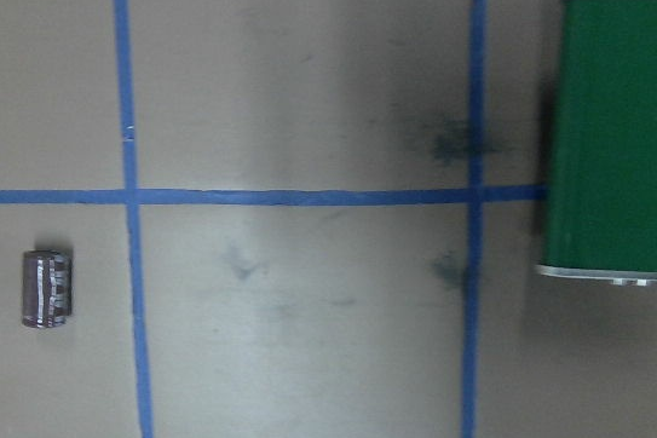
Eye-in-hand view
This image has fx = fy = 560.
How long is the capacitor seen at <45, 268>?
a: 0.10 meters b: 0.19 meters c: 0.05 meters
c

